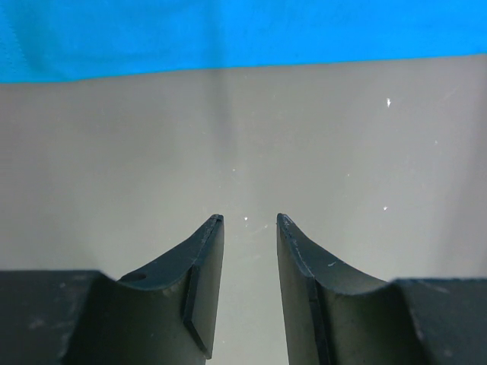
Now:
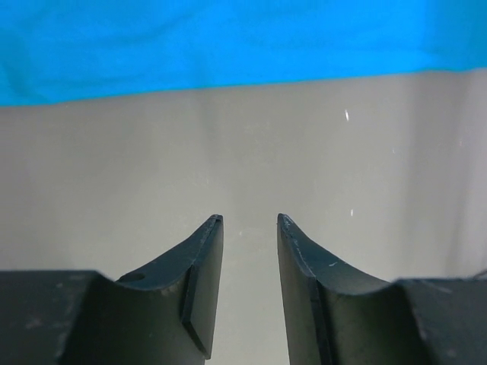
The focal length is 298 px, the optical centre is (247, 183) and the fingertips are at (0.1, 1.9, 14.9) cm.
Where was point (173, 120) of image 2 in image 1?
[188, 105]
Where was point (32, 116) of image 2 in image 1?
[50, 95]
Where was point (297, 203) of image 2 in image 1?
[320, 200]
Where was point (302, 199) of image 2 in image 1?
[326, 196]
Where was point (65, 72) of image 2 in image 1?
[83, 47]
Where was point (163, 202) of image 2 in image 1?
[179, 197]
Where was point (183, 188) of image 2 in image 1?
[199, 183]
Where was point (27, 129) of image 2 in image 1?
[45, 109]
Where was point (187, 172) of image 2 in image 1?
[203, 165]
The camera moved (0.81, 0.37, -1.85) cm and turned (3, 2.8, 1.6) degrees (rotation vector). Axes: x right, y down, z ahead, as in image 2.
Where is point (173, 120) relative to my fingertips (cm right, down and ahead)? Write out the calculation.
Same point in image 1: (188, 105)
Lens distortion: small
Without the rotation = (188, 105) rotated by (-3, -2.8, -1.6) degrees = (172, 123)
Parallax in y = 123 − 120 = 3 px, too small to triangulate
Depth ≈ 21.9 cm
Right of the camera = (x − centre x) × depth ÷ focal length = (173 − 247) × 21.9 ÷ 298 = -5.4 cm
Down from the camera = (y − centre y) × depth ÷ focal length = (120 − 183) × 21.9 ÷ 298 = -4.6 cm
Offset = (right, down, depth) − fingertips = (-5.4, -4.6, 21.9) − (0.1, 1.9, 14.9) = (-5.5, -6.5, 7.0) cm
Would closing now pinch that exact spot? no
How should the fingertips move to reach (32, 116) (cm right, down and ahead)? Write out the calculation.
Same point in image 1: (50, 95)
Lens distortion: small
Without the rotation = (50, 95) rotated by (-3, -2.8, -1.6) degrees = (29, 115)
Parallax in x = 29 − 32 = -3 px, too small to triangulate
Depth ≈ 18.5 cm
Right of the camera ≈ -13.6 cm
Down from the camera ≈ -4.2 cm
Offset = (right, down, depth) − fingertips = (-13.6, -4.2, 18.5) − (0.1, 1.9, 14.9) = (-13.7, -6.1, 3.6) cm
Would closing now pinch that exact spot? no
